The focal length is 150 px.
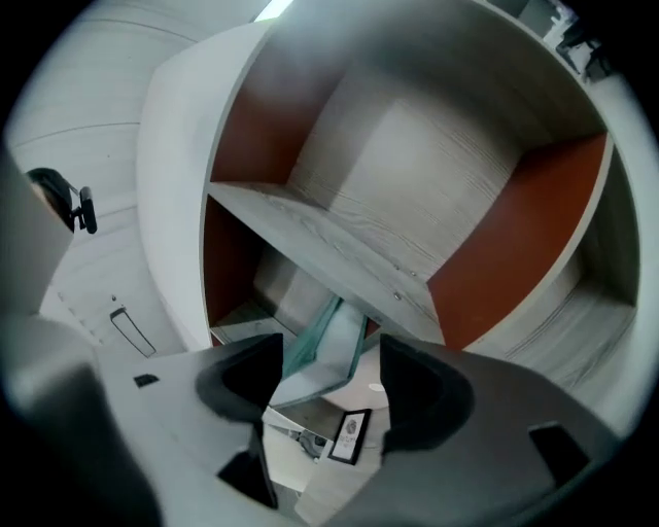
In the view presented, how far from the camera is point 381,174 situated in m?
0.18

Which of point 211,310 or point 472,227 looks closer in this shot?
point 472,227

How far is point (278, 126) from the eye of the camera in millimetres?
137

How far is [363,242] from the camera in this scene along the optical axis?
0.21m

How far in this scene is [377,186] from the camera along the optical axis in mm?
186

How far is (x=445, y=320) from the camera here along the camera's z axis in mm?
129

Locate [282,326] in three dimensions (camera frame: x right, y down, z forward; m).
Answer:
(-0.119, 0.164, 0.369)

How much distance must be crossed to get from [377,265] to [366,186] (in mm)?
106

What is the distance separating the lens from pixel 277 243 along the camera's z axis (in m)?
0.11

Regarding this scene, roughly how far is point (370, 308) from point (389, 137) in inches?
7.91

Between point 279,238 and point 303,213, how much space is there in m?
0.07

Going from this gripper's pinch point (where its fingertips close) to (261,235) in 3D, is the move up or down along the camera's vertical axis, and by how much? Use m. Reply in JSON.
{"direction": "up", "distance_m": 0.074}

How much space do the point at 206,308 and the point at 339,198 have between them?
29.2 cm

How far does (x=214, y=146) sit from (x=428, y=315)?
0.26 m

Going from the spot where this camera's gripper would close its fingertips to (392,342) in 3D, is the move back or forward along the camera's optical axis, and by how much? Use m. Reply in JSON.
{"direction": "back", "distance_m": 0.029}

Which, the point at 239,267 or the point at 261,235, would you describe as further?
the point at 239,267

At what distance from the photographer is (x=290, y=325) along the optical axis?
362mm

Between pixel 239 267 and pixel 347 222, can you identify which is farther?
pixel 239 267

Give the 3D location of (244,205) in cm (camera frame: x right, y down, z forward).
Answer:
(-7.2, -4.8, 11.8)

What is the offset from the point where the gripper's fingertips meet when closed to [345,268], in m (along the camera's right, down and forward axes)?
(0.020, -0.048, 0.017)

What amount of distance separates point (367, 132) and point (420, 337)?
9.31 inches

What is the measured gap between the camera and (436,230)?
0.583 feet

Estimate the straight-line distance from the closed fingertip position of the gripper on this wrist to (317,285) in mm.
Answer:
179

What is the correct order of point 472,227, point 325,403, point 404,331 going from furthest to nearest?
point 325,403, point 472,227, point 404,331

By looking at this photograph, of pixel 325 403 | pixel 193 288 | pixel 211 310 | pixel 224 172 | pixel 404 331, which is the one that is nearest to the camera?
pixel 404 331

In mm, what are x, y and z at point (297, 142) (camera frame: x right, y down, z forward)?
(-44, -164, 179)

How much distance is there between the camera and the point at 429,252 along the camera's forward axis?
191 mm
